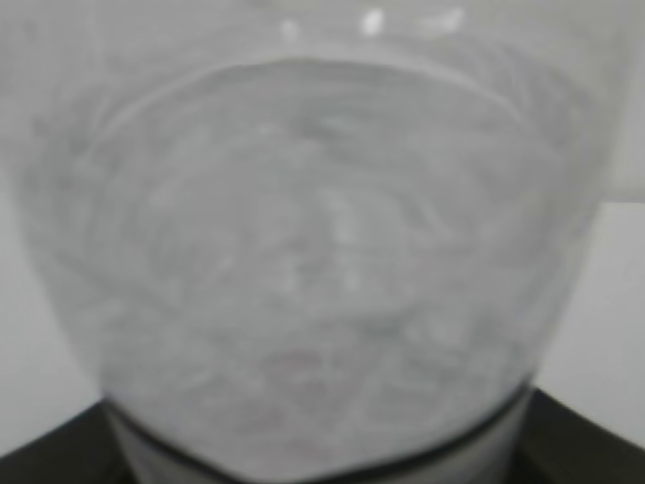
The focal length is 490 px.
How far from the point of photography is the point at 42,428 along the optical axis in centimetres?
23.0

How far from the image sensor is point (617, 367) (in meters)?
0.238

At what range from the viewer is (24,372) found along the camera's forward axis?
257mm

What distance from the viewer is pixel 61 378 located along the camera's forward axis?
25.2 centimetres

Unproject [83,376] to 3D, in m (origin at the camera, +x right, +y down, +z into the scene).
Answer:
(-0.122, 0.077, 0.253)

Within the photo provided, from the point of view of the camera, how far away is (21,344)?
0.898 feet

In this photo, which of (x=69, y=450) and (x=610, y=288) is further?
(x=610, y=288)

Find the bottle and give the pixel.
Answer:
[323, 252]

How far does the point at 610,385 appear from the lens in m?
0.230

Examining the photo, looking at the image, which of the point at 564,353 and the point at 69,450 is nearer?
the point at 69,450

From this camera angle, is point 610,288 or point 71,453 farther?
point 610,288

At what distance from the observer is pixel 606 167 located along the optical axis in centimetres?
36.5

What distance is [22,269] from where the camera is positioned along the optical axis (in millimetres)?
329

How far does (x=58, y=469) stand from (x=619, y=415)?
0.752ft

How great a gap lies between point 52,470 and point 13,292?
0.959 ft

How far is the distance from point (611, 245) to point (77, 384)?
318 mm

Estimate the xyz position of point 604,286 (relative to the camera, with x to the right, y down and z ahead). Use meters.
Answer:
(0.159, 0.036, 0.285)
